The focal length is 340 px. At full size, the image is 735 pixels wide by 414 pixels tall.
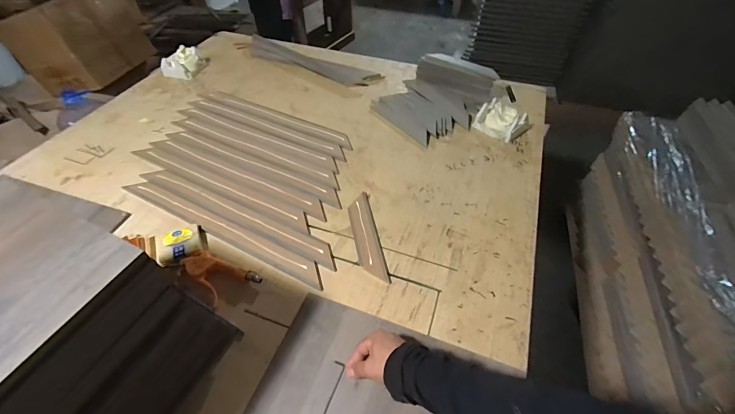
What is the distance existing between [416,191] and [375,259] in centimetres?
21.0

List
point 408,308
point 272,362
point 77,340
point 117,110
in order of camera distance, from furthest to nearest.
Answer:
point 117,110
point 408,308
point 272,362
point 77,340

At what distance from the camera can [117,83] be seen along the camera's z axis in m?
1.809

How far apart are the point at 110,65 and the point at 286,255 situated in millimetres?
1789

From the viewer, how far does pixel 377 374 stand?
44.9 centimetres

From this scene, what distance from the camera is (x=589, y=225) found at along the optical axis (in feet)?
4.716

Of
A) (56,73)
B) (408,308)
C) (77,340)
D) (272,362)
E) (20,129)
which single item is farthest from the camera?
(56,73)

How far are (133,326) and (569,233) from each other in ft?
5.421

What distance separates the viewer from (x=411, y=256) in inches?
26.16

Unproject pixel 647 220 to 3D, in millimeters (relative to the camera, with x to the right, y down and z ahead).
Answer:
(875, 41, 1076)

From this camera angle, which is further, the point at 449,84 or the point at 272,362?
the point at 449,84

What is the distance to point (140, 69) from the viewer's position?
6.323ft

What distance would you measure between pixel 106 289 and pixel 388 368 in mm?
325

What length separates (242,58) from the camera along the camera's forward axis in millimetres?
1165

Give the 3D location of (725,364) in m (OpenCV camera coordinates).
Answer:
(0.791, 0.346, 0.759)

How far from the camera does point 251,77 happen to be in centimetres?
109.9

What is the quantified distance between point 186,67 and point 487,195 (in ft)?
3.201

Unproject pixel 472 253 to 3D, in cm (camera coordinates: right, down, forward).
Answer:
(20.4, 8.9, 66.8)

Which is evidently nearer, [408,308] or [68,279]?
[68,279]

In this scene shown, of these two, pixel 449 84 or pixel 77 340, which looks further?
pixel 449 84

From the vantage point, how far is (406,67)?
1101 millimetres

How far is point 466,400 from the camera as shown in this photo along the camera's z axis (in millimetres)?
365

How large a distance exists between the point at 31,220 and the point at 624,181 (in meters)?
1.582
